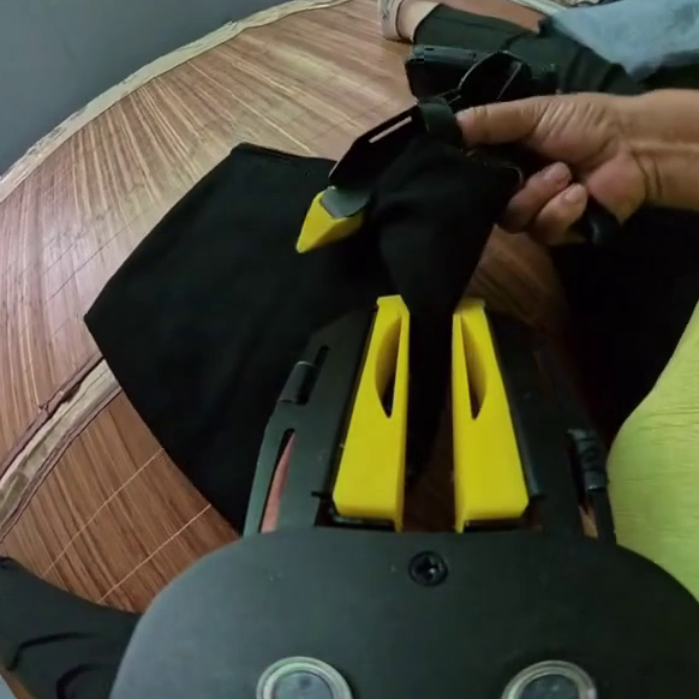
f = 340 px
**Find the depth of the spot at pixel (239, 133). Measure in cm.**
47.3cm

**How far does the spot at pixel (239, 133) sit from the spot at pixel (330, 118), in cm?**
15.3cm

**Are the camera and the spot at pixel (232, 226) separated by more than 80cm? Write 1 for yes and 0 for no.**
0

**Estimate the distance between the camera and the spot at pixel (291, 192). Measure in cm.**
37.8cm

